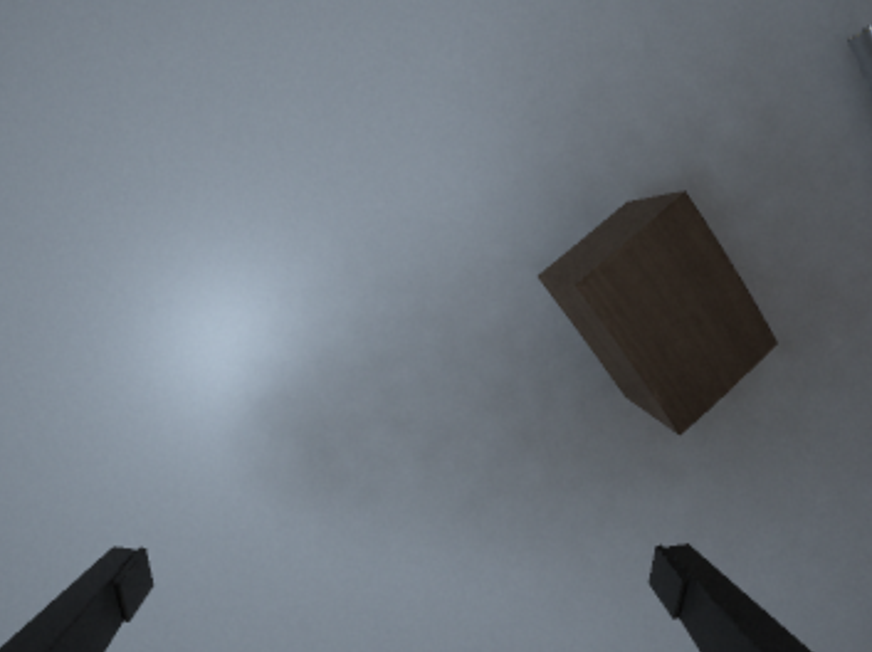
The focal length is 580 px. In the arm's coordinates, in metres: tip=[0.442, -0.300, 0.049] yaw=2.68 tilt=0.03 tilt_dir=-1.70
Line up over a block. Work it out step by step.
Block: at (660, 307)
Going straight down, the gripper lands at: (402, 474)
Gap right in the image ≈ 0.059 m
Gap up in the image ≈ 0.055 m
Image right, in the arm's axes = (cos(yaw), sin(yaw)) = (cos(2.68), sin(2.68)) = (-0.895, 0.445)
Image up, in the arm's axes = (-sin(yaw), cos(yaw)) = (-0.445, -0.895)
Move = gap right × image right + gap up × image up = 0.059 × (-0.895, 0.445) + 0.055 × (-0.445, -0.895) = (-0.077, -0.023) m
Goal = tip + move = (0.442, -0.300) + (-0.077, -0.023) = (0.365, -0.323) m
Distance to move = √((-0.077)² + (-0.023)²) = 0.080 m
Already lined up (within 0.02 m)? 0.080 ≥ 0.02, so no
